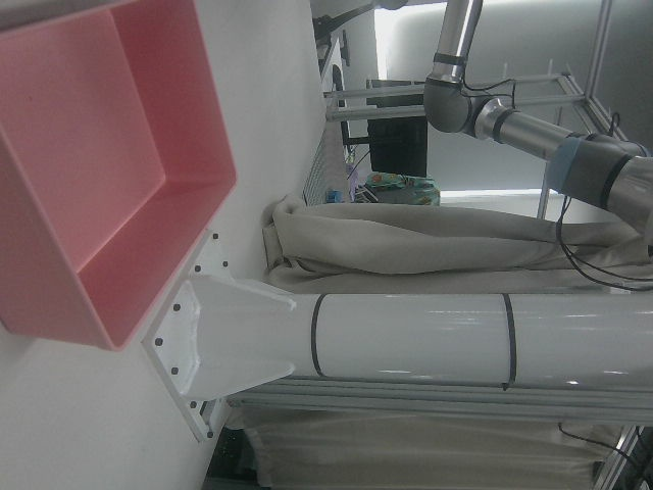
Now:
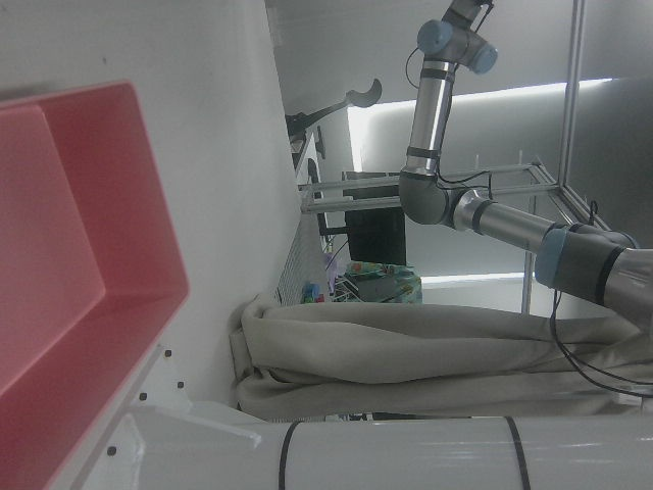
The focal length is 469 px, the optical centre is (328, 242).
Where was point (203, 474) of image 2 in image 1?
[249, 329]
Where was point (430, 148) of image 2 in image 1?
[457, 54]
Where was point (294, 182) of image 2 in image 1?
[319, 89]
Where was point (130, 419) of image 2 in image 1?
[188, 284]
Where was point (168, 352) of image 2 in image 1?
[216, 235]
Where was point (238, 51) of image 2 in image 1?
out of view
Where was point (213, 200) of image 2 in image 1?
[247, 103]
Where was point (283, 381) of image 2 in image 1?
[309, 270]
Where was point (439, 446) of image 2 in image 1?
[443, 313]
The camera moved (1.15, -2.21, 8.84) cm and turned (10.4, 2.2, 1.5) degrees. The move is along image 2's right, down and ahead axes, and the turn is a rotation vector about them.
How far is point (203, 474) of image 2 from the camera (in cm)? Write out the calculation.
In image 1: (249, 329)
Lens distortion: small
With the camera's turn undone = (249, 329) rotated by (-10.4, -2.2, -1.5) degrees = (229, 425)
Shift in y = 425 - 474 = -49 px
Pixels from centre = 425 - 242 = 183 px
Depth = (focal length * move down - pixels from centre * move ahead) / shift = (469 * (-2.21) - 183 * 8.84) / (-49) = (-1036.49 - 1617.72) / (-49) = -2654.21 / (-49) = 54.2 cm
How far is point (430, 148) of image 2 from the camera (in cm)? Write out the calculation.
In image 1: (457, 54)
Lens distortion: small
With the camera's turn undone = (457, 54) rotated by (-10.4, -2.2, -1.5) degrees = (428, 145)
Shift in y = 145 - 148 = -3 px, too small to triangulate
Depth by eye ~ 114.1 cm
